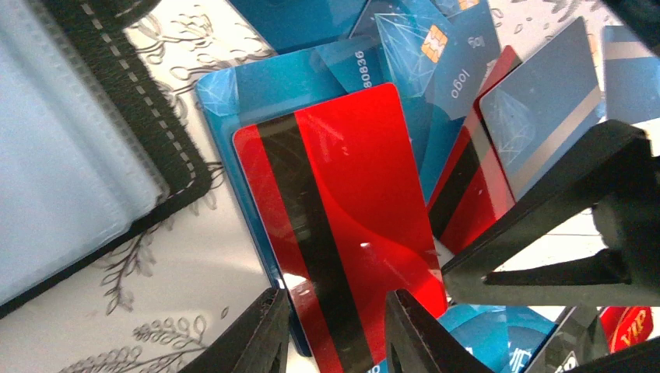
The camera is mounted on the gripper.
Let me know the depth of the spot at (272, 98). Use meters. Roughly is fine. 0.09 m
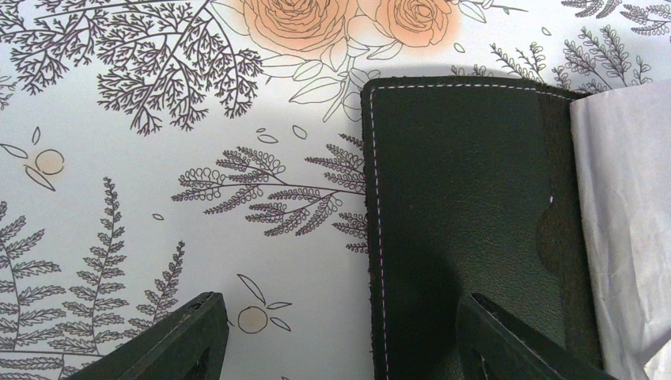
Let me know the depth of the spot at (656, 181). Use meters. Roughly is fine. 0.10 m
